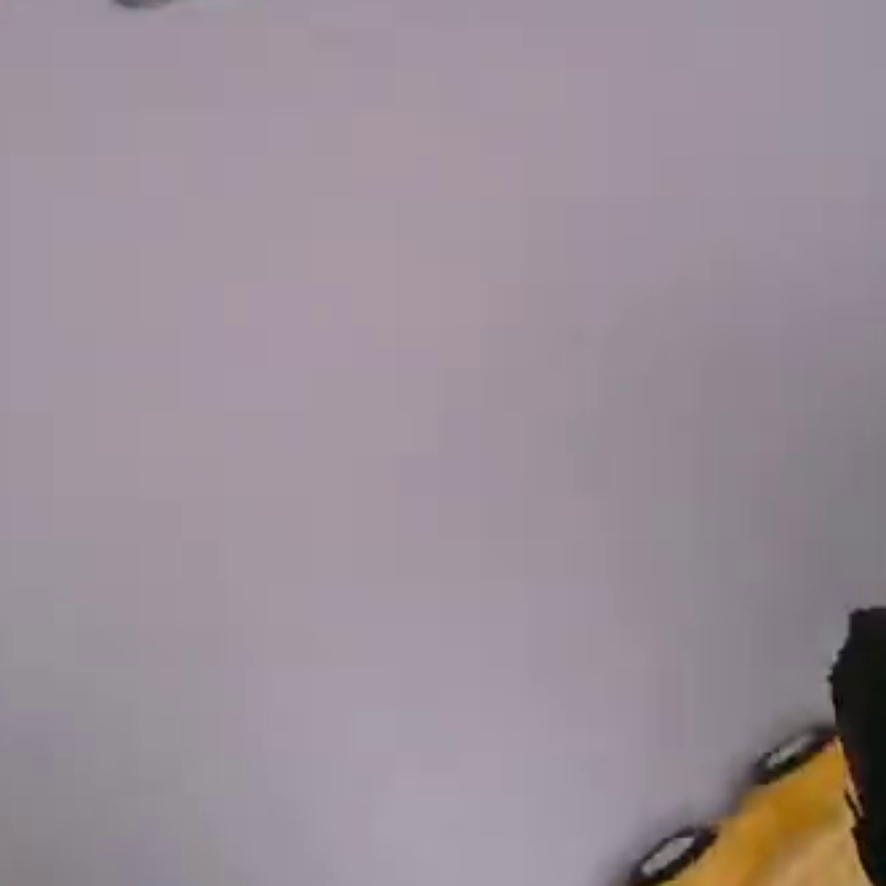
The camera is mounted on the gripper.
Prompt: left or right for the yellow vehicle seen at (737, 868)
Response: right

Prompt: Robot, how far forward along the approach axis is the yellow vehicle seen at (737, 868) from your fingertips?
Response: approximately 10.1 centimeters

